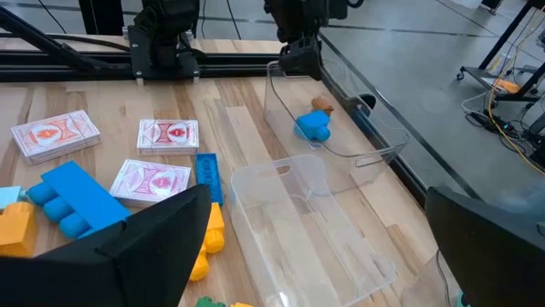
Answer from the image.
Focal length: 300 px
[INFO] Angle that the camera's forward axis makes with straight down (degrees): 45
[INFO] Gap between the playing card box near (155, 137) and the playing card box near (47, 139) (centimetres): 5.3
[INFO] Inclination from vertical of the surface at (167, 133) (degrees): 89
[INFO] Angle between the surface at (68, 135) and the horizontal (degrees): 3
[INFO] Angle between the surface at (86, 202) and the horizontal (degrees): 1
